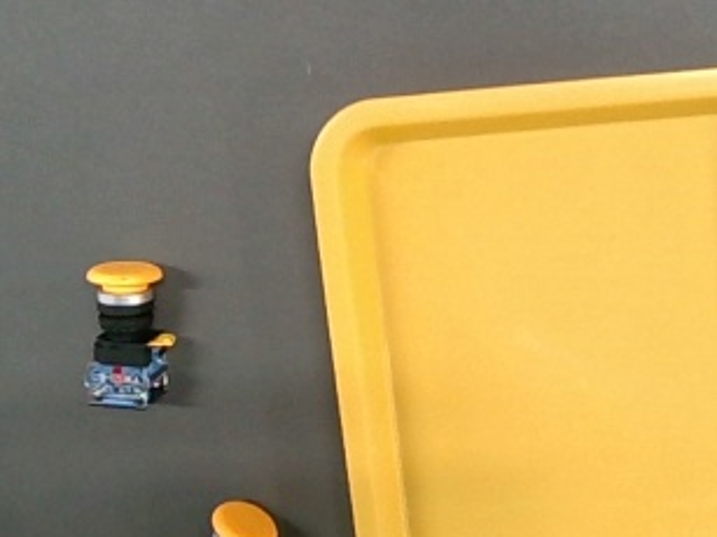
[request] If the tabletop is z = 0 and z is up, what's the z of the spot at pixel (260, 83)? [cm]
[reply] 0.0 cm
